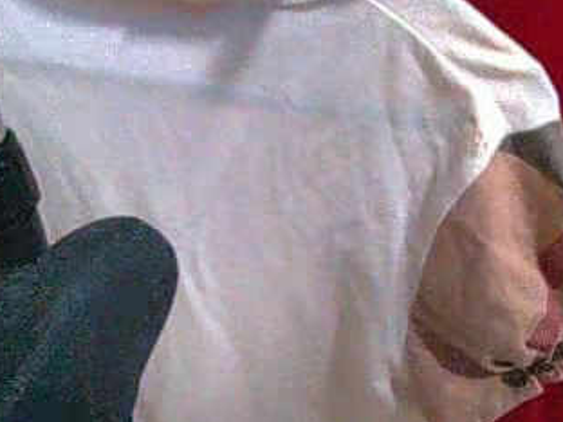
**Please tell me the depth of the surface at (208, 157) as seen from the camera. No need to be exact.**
33 centimeters

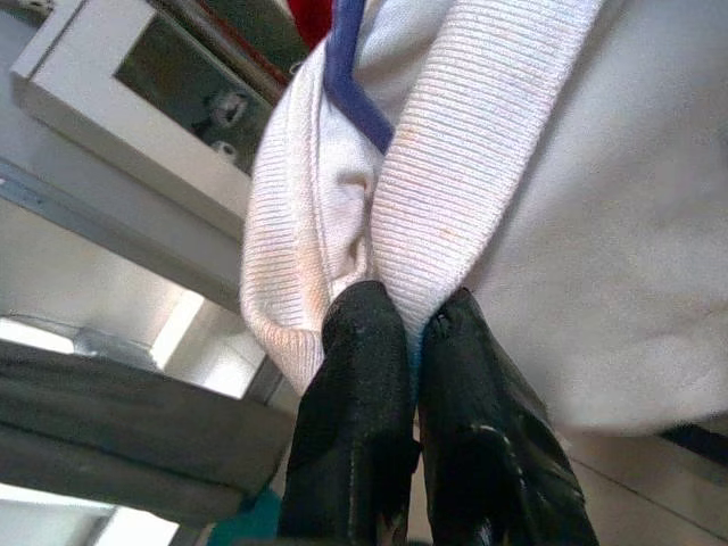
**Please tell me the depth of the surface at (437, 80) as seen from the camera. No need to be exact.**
8 centimeters

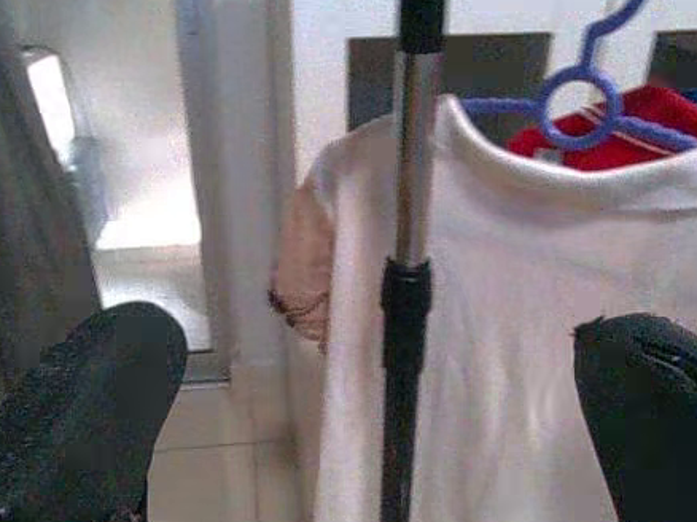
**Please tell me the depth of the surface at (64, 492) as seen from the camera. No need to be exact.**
6 centimeters

